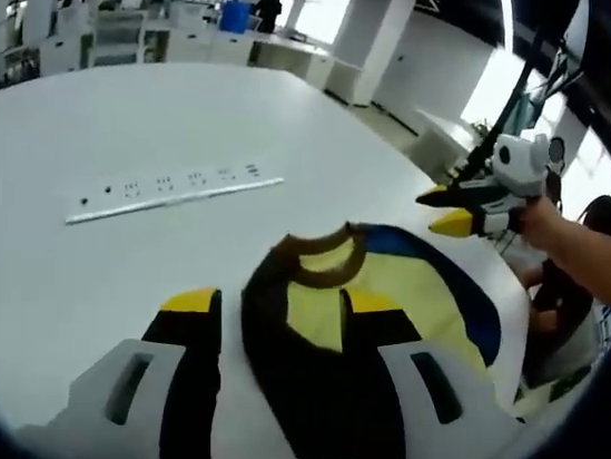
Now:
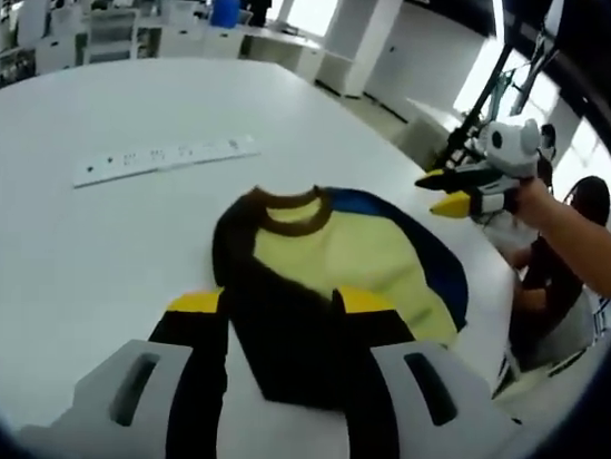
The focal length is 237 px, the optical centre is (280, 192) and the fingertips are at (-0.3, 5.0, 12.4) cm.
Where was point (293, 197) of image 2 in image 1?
[325, 239]
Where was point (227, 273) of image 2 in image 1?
[256, 332]
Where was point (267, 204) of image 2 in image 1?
[299, 251]
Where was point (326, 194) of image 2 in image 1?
[359, 232]
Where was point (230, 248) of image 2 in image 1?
[262, 314]
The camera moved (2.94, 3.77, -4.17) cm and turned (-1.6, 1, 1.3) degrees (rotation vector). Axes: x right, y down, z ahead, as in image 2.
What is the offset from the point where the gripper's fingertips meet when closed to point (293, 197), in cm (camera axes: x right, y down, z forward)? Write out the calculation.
Match in image 1: (325, 239)
Lens distortion: small
Corrected for the turn = (325, 239) rotated by (1.6, -1, -1.3) degrees = (321, 231)
Parallax in y = 231 - 197 = 34 px
Pixels from centre = 231 - 192 = 39 px
Depth = (focal length × move down - pixels from centre × move ahead) / parallax = (237 × 3.77 - 39 × (-4.17)) / 34 = (893.49 - (-162.63)) / 34 = 1056.12 / 34 = 31.1 cm
Right of the camera = (x - centre x) × depth / focal length = (293 - 280) × 31.1 / 237 = 1.7 cm
Down from the camera = (y - centre y) × depth / focal length = (197 - 192) × 31.1 / 237 = 0.7 cm
Offset = (right, down, depth) - fingertips = (1.7, 0.7, 31.1) - (-0.3, 5.0, 12.4) = (2.0, -4.3, 18.7) cm
Is that point where the fingertips would close? no
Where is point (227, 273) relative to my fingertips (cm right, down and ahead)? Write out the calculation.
Match in image 1: (256, 332)
Lens distortion: too large to triangulate
Estimated depth ≈ 19.9 cm
Right of the camera ≈ -4.7 cm
Down from the camera ≈ 7.2 cm
Offset = (right, down, depth) - fingertips = (-4.7, 7.2, 19.9) - (-0.3, 5.0, 12.4) = (-4.4, 2.2, 7.5) cm
Is that point where the fingertips would close? no
